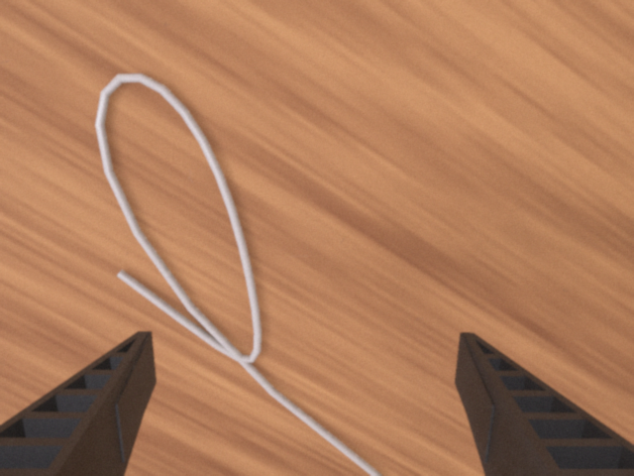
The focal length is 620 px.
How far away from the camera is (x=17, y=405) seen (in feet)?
0.817

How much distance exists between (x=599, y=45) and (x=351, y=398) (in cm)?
15.7

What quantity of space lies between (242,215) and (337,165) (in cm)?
3.9

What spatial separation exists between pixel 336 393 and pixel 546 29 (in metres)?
0.154

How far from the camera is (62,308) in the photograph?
0.234 m

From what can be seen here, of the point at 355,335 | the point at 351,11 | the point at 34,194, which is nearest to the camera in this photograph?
the point at 351,11

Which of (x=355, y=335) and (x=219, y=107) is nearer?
(x=219, y=107)

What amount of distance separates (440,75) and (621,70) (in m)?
0.060

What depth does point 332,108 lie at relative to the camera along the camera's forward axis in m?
0.209

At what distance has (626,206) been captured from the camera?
0.221m

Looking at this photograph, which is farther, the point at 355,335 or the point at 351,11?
the point at 355,335

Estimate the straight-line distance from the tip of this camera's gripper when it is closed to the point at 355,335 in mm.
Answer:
77

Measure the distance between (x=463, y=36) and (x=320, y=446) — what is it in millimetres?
169

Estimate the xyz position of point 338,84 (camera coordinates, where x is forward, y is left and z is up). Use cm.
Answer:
(20.6, -0.7, 5.1)

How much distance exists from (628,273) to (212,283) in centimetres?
15.6

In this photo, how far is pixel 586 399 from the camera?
0.249 m

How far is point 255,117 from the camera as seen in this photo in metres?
0.210

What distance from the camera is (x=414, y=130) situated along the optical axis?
0.212 m

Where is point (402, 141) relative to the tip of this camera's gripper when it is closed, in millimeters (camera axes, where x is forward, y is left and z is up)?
(49, -32, 65)

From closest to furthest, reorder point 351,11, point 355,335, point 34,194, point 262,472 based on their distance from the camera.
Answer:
point 351,11, point 34,194, point 355,335, point 262,472

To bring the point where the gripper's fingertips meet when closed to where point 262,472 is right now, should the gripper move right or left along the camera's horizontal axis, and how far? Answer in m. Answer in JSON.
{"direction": "left", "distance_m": 0.020}

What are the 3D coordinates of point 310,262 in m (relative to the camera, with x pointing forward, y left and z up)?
(0.228, 0.002, -0.009)

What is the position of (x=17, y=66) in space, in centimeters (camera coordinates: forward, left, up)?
(20.4, 9.9, 5.6)

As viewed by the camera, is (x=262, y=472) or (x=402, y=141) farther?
(x=262, y=472)

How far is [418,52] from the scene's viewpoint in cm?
20.3

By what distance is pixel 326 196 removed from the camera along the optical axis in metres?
0.220
